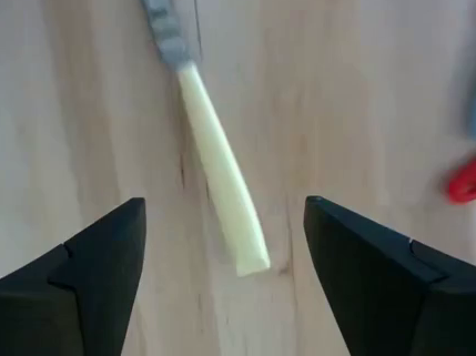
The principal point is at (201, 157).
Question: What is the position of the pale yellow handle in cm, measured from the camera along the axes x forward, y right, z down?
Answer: 19.0, 1.6, 2.0

